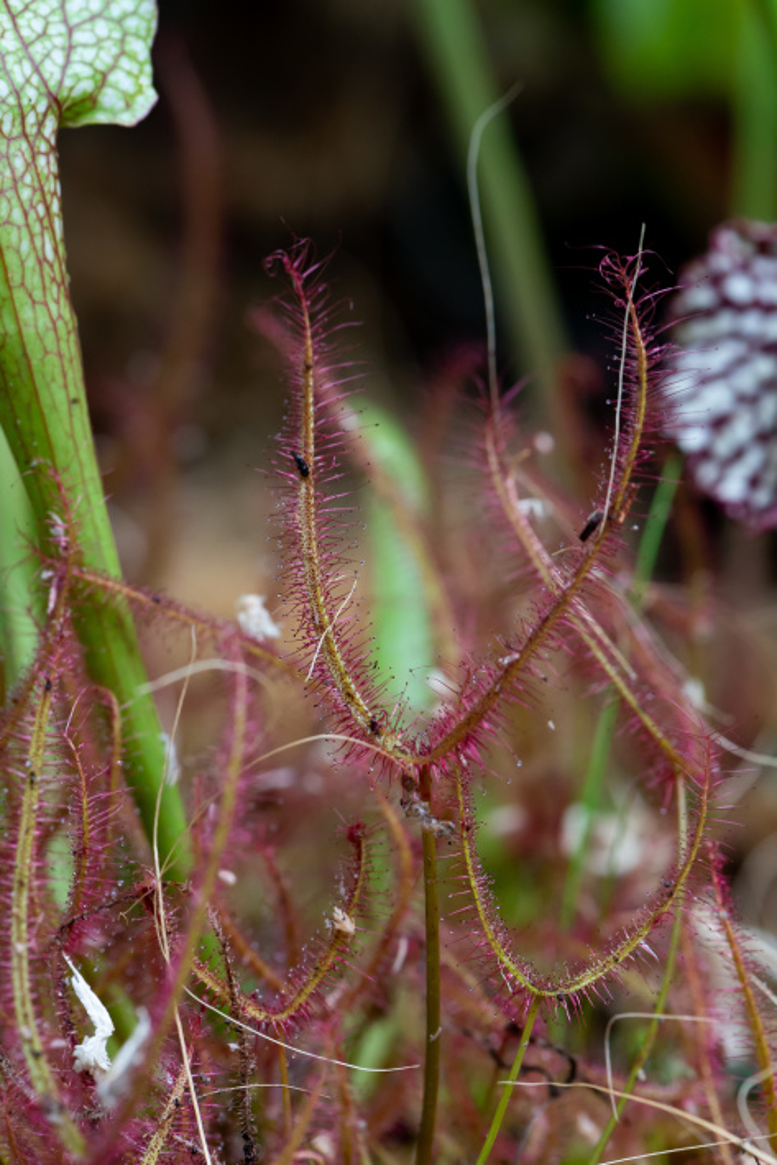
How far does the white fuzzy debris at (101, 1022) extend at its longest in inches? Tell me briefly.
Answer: 0.6 in, roughly.
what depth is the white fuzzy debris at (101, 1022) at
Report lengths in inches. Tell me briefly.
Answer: It's roughly 7.1 in from the lens.
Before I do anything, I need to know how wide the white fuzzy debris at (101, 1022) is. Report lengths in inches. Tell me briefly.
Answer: Looks like 0.2 in.
